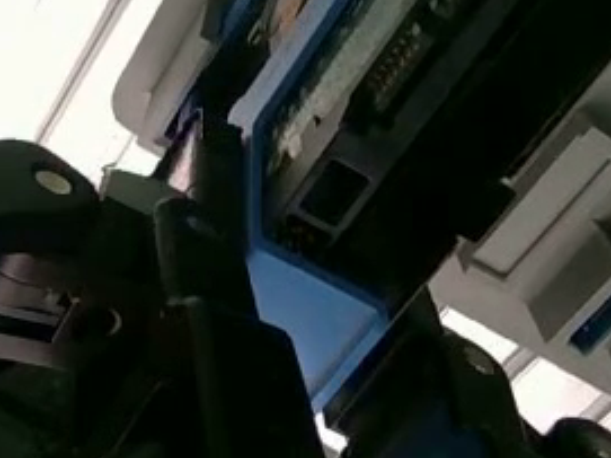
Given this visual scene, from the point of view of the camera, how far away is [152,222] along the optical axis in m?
0.118

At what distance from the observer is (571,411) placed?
0.335 meters

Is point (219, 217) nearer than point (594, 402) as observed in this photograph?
Yes

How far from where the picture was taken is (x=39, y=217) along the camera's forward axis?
0.332ft

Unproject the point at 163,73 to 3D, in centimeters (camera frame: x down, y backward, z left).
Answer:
(-4.5, -25.7, 4.1)

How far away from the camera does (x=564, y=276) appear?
287 mm

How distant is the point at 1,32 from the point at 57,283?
0.576 feet

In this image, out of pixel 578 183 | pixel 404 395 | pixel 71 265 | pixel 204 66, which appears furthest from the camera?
pixel 578 183

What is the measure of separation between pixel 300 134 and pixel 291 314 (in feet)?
0.081

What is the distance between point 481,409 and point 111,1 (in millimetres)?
182

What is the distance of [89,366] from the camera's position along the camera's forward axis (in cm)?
10.7

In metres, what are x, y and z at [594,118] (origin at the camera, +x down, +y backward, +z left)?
(-0.032, -0.267, -0.083)

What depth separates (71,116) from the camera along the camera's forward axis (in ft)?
0.886

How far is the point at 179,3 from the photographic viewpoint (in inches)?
9.87

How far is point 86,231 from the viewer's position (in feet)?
0.361

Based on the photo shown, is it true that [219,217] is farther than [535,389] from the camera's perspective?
No

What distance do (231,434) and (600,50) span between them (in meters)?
0.059

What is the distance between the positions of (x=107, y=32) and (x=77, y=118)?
0.029m

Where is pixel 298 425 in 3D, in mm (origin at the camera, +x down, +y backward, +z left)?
(19, -86, 1)

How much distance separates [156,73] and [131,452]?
0.620 feet

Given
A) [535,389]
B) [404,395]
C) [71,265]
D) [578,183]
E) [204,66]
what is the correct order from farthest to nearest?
[535,389]
[578,183]
[204,66]
[404,395]
[71,265]

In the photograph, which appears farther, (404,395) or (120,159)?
(120,159)

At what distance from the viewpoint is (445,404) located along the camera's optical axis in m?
0.115
